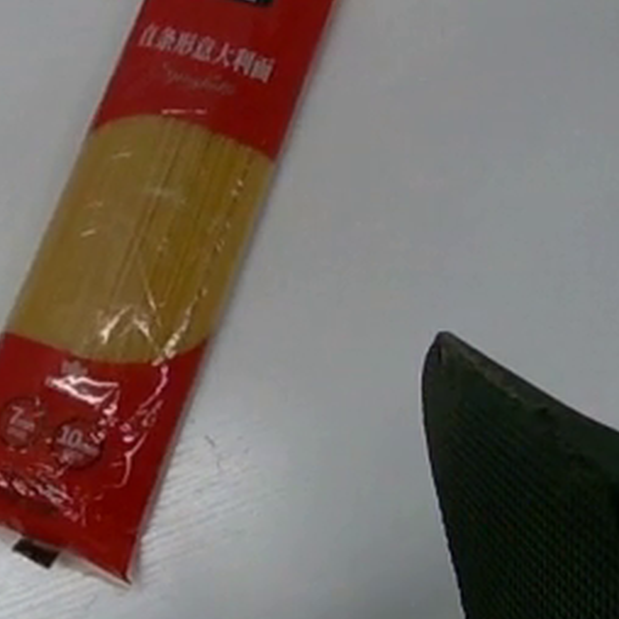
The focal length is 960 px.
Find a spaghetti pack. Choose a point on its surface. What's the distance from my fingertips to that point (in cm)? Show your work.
Where the fingertips would meet: pixel (136, 347), depth ≈ 14.9 cm
Spaghetti pack: pixel (59, 452), depth ≈ 36.6 cm
Ahead = object depth − fingertip depth = 36.6 − 14.9 = 21.7 cm
Right of the fingertips ≈ -3.8 cm
Down from the fingertips ≈ 6.4 cm
Total distance = √(ahead² + right² + down²) = √(21.7² + (-3.8)² + 6.4²) = 22.9 cm
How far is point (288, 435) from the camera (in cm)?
39.0
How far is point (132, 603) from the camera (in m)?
0.375
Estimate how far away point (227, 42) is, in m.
0.421
